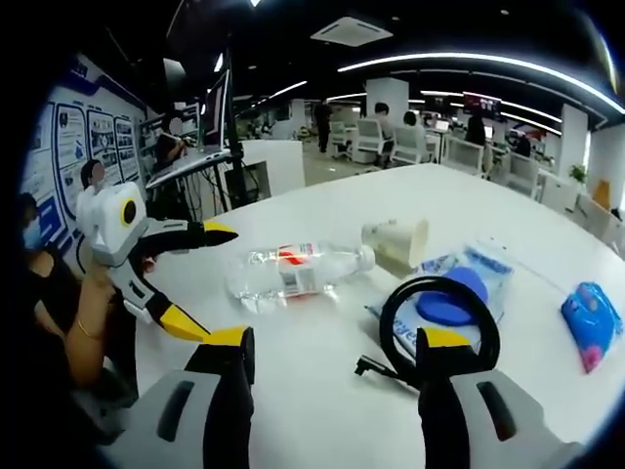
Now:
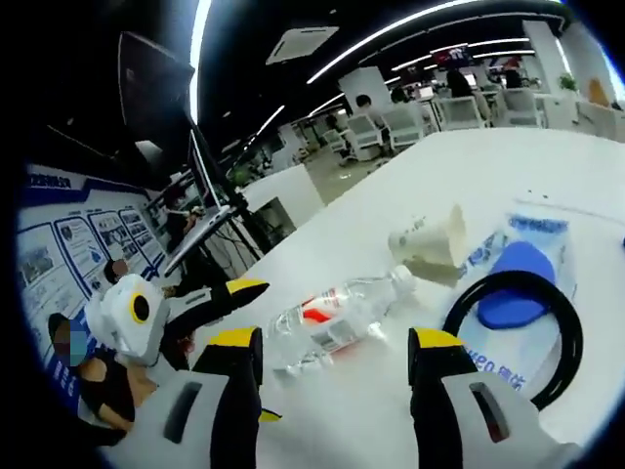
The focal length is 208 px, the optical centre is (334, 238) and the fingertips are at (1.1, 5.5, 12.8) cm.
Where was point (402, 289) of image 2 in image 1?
[362, 266]
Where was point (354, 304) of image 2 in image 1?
[324, 260]
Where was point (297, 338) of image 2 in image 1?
[267, 272]
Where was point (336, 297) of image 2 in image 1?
[311, 250]
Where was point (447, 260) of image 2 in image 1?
[405, 257]
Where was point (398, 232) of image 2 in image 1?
[373, 223]
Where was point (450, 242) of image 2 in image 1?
[412, 245]
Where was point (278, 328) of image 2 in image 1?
[253, 261]
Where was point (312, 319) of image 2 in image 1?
[286, 259]
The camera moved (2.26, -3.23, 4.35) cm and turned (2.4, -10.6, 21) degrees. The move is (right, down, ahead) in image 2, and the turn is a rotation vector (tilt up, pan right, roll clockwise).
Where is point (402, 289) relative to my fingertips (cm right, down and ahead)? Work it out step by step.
Same point in image 1: (362, 266)
Lens distortion: too large to triangulate
Depth by eye ≈ 19.6 cm
Right of the camera ≈ 6.8 cm
Down from the camera ≈ 5.2 cm
From the fingertips = (right, down, depth) - fingertips = (6.8, 5.2, 19.6) - (1.1, 5.5, 12.8) = (5.7, -0.3, 6.8) cm
Would closing now pinch that exact spot? no
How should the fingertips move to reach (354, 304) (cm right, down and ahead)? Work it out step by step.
Same point in image 1: (324, 260)
Lens distortion: small
Corrected for the turn = (324, 260) rotated by (-2.4, 10.6, -21) degrees = (372, 264)
Disparity in y = 264 - 304 = -40 px
Pixels from centre = 264 - 238 = 26 px
Depth = (focal length · move down - pixels from centre · move ahead) / disparity = (208 · (-3.23) - 26 · 4.35) / (-40) = (-671.84 - 113.1) / (-40) = -784.94 / (-40) = 19.6 cm
Right of the camera ≈ 1.9 cm
Down from the camera ≈ 6.5 cm
From the fingertips = (right, down, depth) - fingertips = (1.9, 6.5, 19.6) - (1.1, 5.5, 12.8) = (0.8, 1.0, 6.8) cm
Would closing now pinch that exact spot? no
